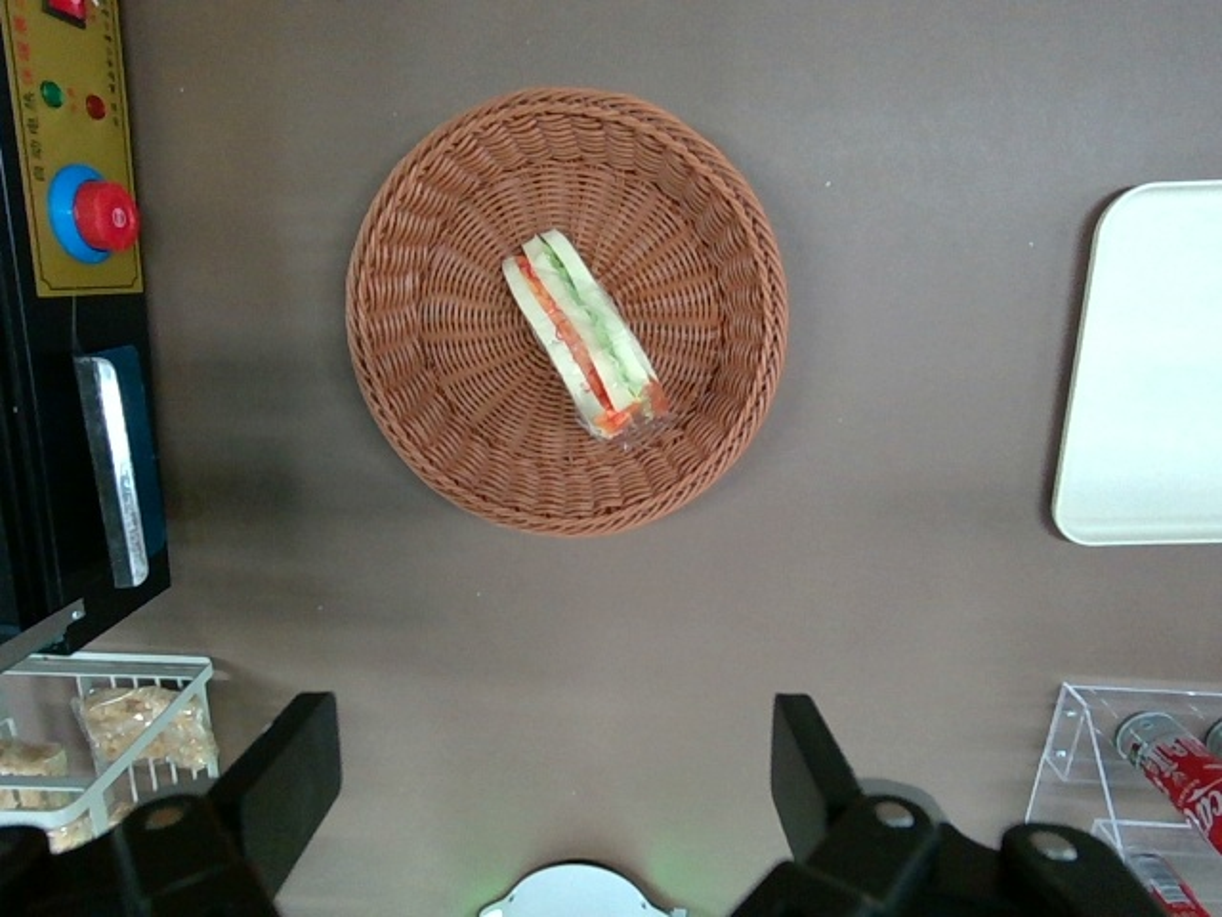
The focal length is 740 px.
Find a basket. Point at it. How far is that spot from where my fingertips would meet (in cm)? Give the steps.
Where the fingertips would meet: pixel (561, 706), depth ≈ 16.3 cm
Basket: pixel (464, 392), depth ≈ 54.6 cm
Forward = object depth - fingertip depth = 54.6 - 16.3 = 38.3 cm
Right of the fingertips ≈ -9.9 cm
Down from the fingertips ≈ -10.8 cm
Total distance = √(forward² + right² + down²) = √(38.3² + (-9.9)² + (-10.8)²) = 41.0 cm
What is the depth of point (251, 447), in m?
0.578
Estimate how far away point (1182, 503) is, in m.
0.569
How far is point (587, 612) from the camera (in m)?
0.614
